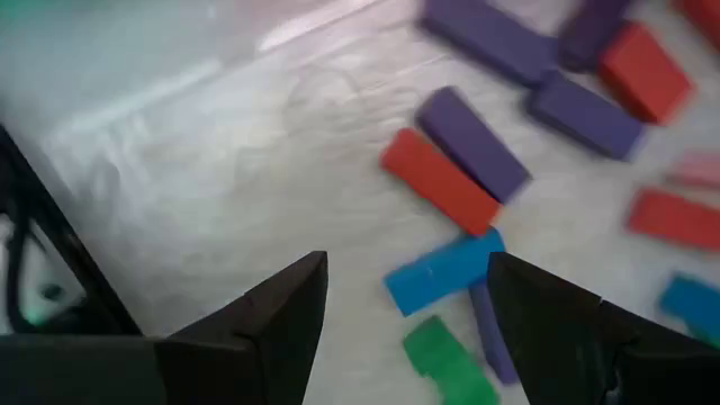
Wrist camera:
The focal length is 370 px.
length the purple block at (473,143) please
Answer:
0.075 m
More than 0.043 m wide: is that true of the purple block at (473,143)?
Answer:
No
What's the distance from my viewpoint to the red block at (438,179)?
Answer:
0.208 m
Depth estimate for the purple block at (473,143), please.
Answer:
0.207 m
